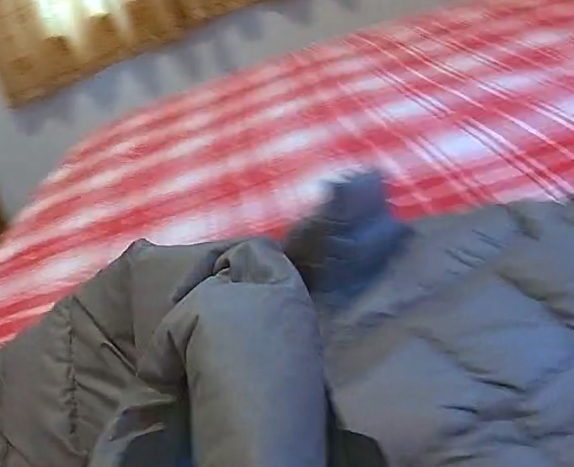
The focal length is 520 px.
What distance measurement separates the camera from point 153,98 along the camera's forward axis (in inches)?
82.78

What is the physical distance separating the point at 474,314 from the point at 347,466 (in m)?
0.230

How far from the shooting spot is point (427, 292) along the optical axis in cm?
32.7

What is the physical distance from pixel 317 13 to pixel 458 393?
2.013 metres

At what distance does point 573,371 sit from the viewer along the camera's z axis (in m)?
0.229

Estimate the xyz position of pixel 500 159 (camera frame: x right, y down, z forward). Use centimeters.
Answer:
(22.0, -7.7, 50.2)

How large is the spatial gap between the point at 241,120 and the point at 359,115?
0.246 meters

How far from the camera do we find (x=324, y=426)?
0.088 metres

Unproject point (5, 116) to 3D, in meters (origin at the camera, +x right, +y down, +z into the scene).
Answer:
(-1.236, -0.533, 2.028)

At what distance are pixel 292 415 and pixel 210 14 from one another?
203.6cm

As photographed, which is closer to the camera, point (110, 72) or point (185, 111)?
point (185, 111)

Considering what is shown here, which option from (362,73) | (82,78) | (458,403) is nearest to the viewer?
(458,403)

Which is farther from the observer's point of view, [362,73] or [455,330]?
[362,73]

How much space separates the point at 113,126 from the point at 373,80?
2.253 feet

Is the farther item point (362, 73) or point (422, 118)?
point (362, 73)

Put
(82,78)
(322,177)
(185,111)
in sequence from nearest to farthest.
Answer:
(322,177) < (185,111) < (82,78)

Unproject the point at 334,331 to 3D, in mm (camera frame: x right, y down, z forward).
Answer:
(30, 62, 324)

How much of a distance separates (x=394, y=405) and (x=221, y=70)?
79.11 inches

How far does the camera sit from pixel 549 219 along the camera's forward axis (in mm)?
343

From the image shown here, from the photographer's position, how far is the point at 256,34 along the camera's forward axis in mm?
2025

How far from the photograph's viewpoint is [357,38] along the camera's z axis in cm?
121.5

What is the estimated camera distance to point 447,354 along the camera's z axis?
0.272 metres

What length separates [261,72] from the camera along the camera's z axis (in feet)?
3.924
